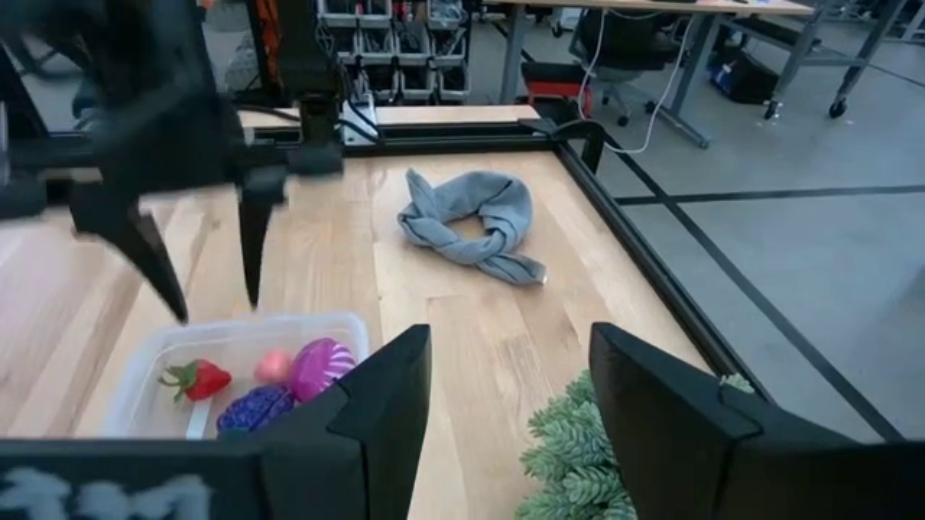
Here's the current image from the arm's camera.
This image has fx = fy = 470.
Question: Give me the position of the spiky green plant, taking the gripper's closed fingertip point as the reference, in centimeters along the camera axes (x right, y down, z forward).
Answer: (4.4, 8.5, 13.5)

